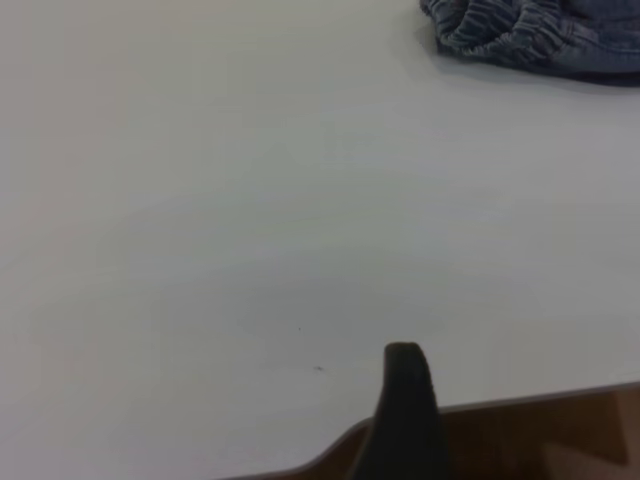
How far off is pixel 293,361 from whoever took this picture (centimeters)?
40.2 cm
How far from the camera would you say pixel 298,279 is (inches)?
17.2 in
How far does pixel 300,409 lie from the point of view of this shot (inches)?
15.0 in
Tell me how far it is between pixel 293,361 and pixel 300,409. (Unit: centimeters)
3.3 cm
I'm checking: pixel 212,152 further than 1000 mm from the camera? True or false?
False
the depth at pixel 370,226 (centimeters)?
45.2 cm
